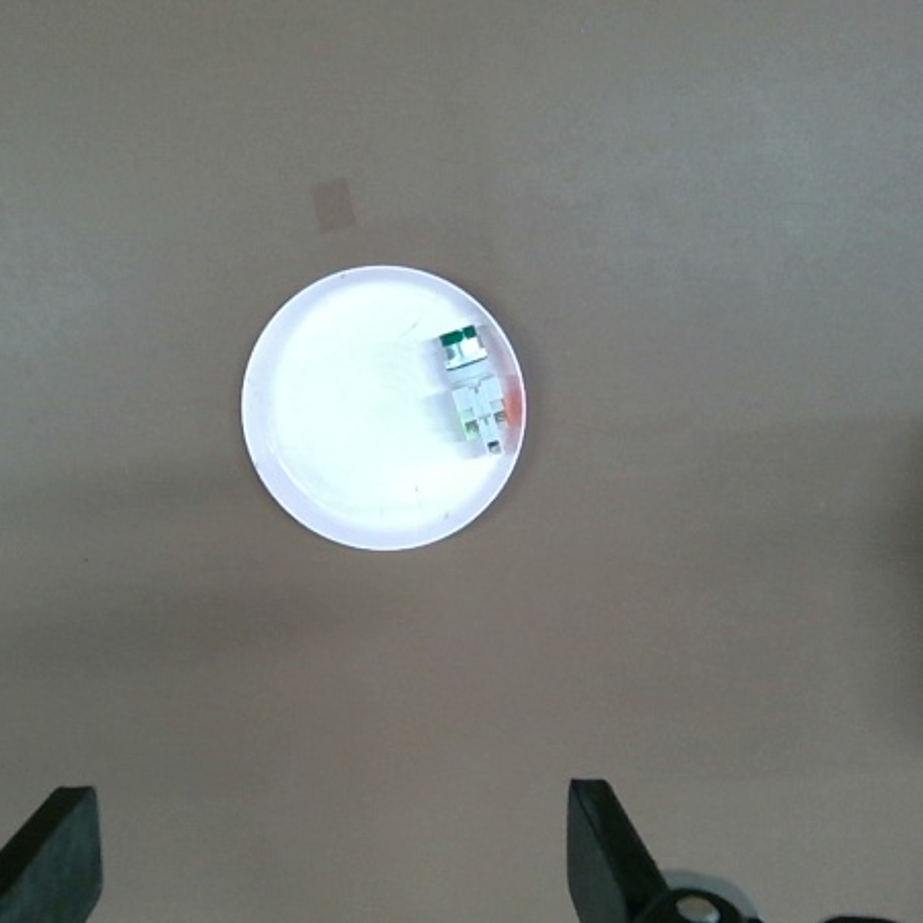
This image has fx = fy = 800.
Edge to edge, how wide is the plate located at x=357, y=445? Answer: approx. 7.2 inches
